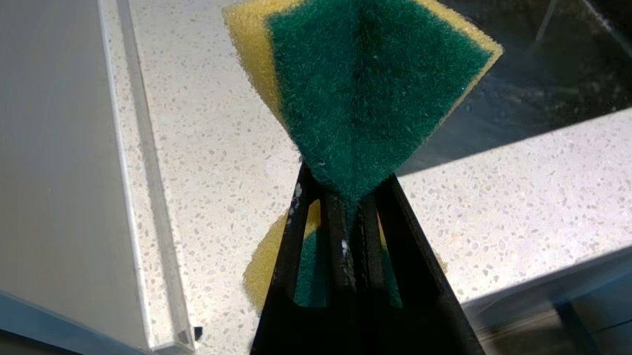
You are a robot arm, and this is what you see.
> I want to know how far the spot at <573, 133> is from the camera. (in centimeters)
35.8 cm
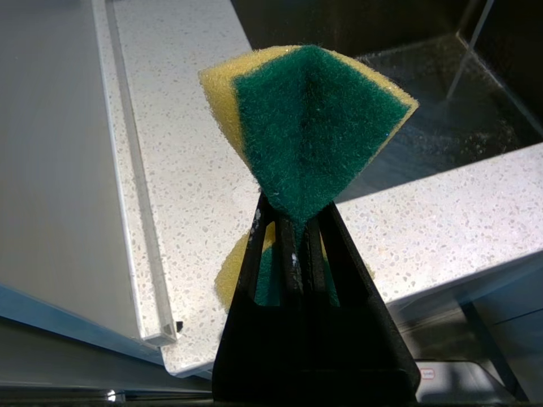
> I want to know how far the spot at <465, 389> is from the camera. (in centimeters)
82.9 cm
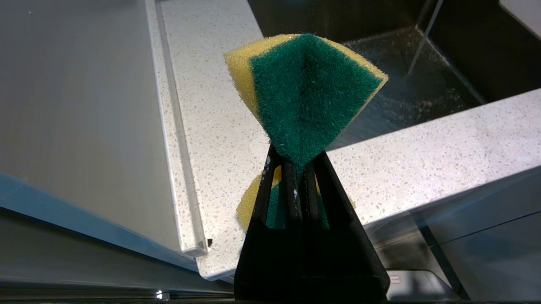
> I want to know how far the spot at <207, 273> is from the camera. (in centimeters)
28.2 cm
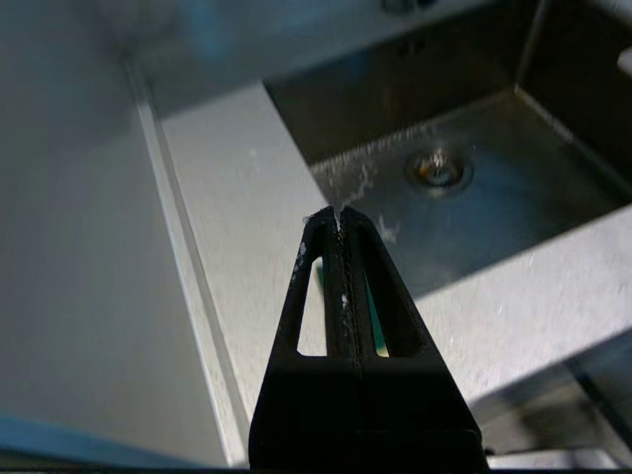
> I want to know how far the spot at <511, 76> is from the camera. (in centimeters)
74.7 cm
